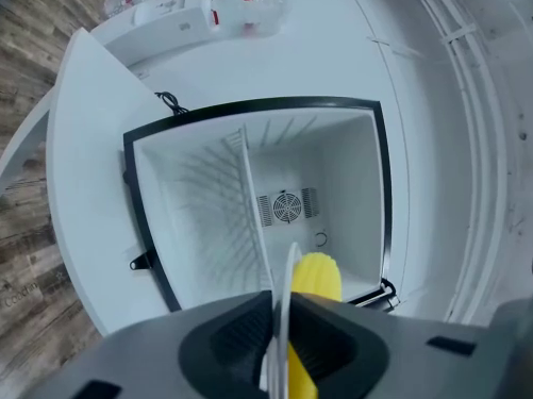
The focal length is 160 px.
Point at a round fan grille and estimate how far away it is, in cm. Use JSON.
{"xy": [288, 205], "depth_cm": 45.3}
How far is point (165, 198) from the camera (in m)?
0.262
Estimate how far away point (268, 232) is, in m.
0.462
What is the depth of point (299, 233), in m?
0.479
